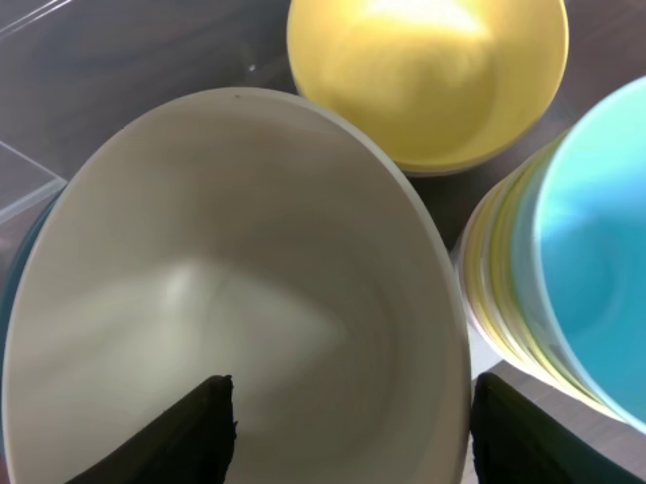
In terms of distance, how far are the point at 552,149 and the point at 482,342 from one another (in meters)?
0.158

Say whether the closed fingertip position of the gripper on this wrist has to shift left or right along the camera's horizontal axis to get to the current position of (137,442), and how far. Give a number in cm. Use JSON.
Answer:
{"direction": "left", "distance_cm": 3.2}

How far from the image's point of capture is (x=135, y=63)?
10.52 inches

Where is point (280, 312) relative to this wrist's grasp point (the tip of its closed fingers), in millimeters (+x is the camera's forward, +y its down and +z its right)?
(56, -10, -18)

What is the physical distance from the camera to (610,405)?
7.9cm

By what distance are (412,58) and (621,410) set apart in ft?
0.616

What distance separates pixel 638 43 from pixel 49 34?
1.169 feet

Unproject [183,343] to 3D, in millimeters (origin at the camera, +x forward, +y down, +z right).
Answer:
(151, 35, -47)

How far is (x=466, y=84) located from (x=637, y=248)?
0.112 m

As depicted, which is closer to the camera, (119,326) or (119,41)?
(119,326)

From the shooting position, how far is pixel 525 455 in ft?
0.221

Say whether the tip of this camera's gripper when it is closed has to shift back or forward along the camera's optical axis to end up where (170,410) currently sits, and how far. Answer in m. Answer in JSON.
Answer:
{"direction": "back", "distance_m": 0.017}

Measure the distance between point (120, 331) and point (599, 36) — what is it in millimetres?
295

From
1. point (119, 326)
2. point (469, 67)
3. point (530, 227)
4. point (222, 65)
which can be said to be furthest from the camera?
point (222, 65)

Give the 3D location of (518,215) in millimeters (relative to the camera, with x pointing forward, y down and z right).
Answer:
(98, -6, 45)

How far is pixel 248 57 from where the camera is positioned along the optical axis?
26.3cm

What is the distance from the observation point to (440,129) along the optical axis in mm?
214

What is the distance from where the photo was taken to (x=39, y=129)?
10.48 inches

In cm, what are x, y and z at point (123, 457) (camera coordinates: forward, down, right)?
(6.3, 3.1, -2.8)

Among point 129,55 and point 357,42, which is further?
point 129,55

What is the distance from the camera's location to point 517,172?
0.387 ft

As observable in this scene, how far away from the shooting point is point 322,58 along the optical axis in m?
0.206

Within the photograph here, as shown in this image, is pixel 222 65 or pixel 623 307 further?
pixel 222 65

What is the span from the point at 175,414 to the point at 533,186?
85mm

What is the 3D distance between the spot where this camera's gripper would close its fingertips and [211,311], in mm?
72

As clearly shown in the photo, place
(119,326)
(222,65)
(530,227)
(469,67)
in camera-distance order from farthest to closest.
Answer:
(222,65) → (469,67) → (119,326) → (530,227)

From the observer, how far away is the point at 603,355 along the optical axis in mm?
142
